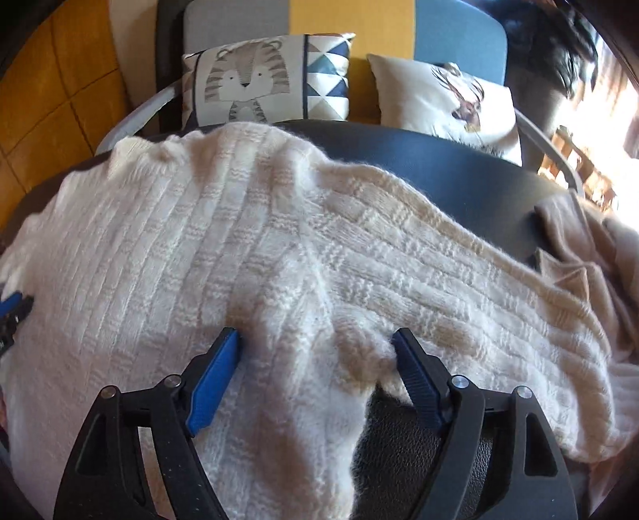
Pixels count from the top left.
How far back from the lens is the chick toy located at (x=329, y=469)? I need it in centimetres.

No chick toy visible

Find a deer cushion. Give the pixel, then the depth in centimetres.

(x=451, y=100), 48 cm

